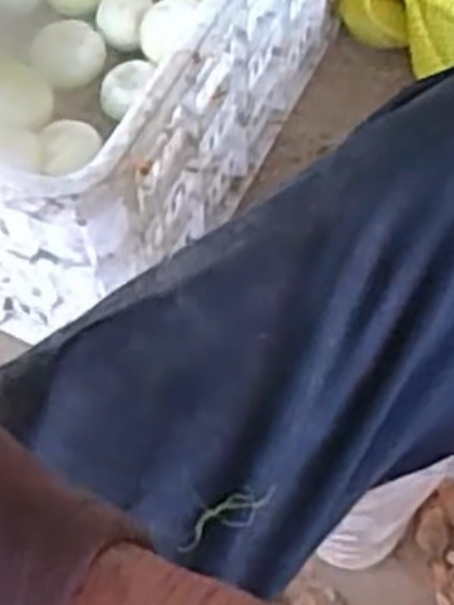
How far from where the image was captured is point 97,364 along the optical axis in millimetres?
384

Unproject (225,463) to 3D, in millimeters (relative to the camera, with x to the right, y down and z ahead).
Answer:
(-1, 54, 379)

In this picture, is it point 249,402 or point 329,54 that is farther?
point 329,54

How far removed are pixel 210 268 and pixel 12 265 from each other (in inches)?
15.75

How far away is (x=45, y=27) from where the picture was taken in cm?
99.5

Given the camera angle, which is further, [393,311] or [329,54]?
[329,54]

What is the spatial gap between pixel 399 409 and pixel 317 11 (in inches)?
24.97

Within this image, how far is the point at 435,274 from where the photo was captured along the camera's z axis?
0.37 meters

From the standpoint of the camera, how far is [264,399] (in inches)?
14.92

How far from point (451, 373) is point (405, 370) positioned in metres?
0.03

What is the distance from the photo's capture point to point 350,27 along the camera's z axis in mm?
984

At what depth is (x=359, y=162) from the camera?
1.252ft

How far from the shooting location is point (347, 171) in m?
0.38

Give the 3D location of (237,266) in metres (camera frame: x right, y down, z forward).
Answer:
(0.004, -0.013, 0.385)

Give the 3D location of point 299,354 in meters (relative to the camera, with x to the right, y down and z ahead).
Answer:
(0.025, 0.017, 0.378)

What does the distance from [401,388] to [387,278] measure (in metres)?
0.04

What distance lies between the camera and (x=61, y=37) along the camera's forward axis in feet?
3.25

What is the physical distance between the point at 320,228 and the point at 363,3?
1.966ft

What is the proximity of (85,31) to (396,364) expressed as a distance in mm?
696

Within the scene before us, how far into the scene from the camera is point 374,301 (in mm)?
371
